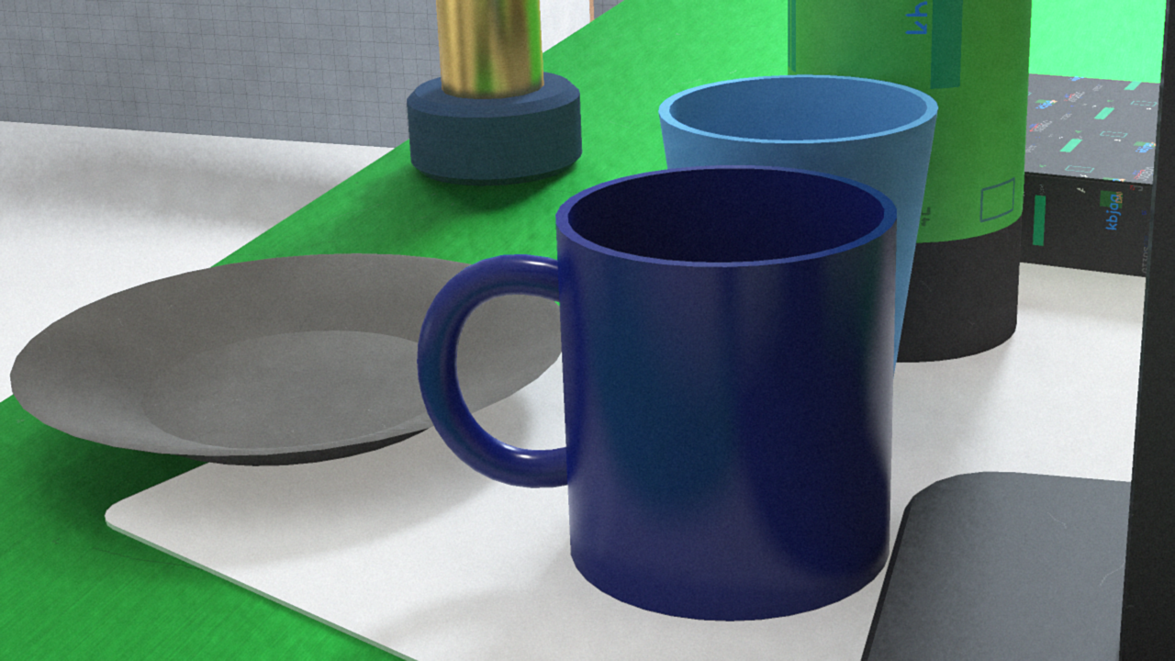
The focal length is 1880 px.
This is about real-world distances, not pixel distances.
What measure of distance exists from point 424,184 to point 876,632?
43.3 centimetres

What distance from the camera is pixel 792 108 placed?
574 mm

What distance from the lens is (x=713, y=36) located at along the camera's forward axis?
1074 mm

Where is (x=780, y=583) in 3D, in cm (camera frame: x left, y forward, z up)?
(-4.6, 44.5, -6.0)

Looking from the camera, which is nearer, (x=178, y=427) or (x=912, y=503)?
(x=912, y=503)

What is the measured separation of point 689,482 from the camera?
43.6 cm

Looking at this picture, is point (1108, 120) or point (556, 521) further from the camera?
point (1108, 120)

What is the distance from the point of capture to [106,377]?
23.01 inches

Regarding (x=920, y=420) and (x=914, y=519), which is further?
(x=920, y=420)

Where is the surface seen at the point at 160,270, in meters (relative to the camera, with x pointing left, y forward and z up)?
(0.676, 2.973, 0.095)

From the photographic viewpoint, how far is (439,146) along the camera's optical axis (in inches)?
31.64

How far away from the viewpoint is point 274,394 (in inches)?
22.86

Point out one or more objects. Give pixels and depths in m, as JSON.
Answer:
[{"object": "plate", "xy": [273, 359], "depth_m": 0.609}]

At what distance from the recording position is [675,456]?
43.5 centimetres

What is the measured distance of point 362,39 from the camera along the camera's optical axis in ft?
11.68

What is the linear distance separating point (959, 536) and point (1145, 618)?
0.11 meters

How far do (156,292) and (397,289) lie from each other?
81 mm

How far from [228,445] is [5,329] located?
7.621 ft
